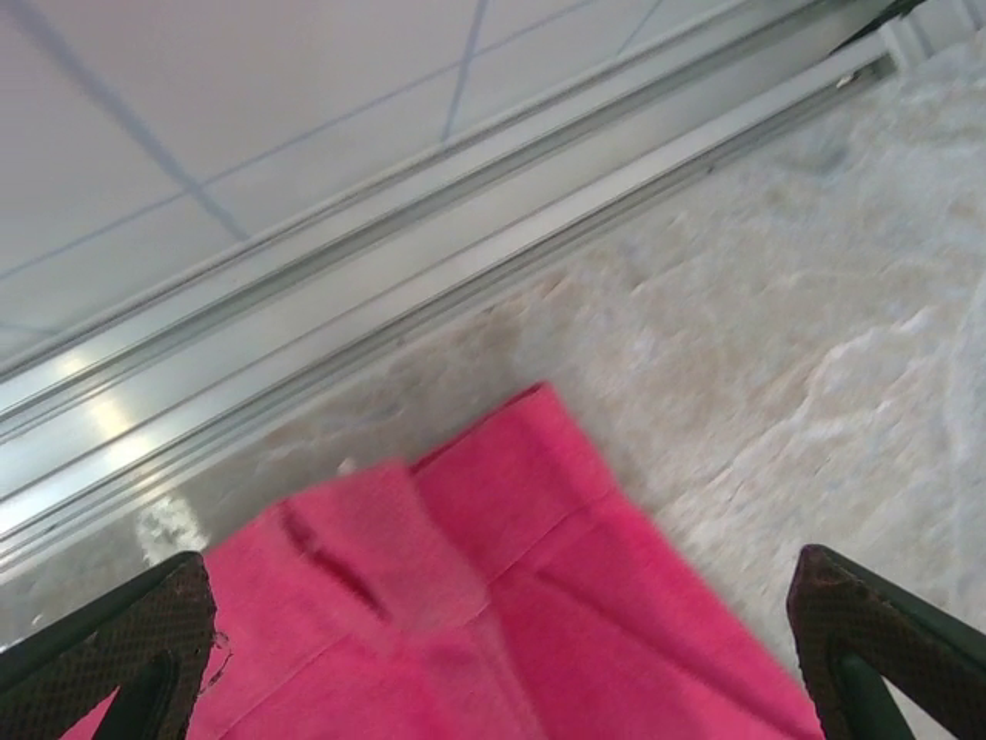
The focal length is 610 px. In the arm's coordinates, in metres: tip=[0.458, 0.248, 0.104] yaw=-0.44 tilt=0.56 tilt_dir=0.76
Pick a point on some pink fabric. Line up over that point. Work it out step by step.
Pink fabric: pixel (364, 625)
Spot straight below the gripper: (436, 498)
Offset right in the picture ≈ -0.022 m
Offset up in the picture ≈ -0.026 m
Picture right, in the arm's axes = (cos(yaw), sin(yaw)) = (cos(-0.44), sin(-0.44)) = (0.905, -0.426)
Picture up, in the arm's axes = (-sin(yaw), cos(yaw)) = (0.426, 0.905)
Move = offset right * picture right + offset up * picture up = -0.022 * (0.905, -0.426) + (-0.026) * (0.426, 0.905) = (-0.031, -0.014) m
Goal = tip + move = (0.458, 0.248) + (-0.031, -0.014) = (0.427, 0.234) m
Distance to move = sqrt((-0.031)^2 + (-0.014)^2) = 0.034 m
Lined up before moving (within 0.02 m)? 0.034 >= 0.02, so no
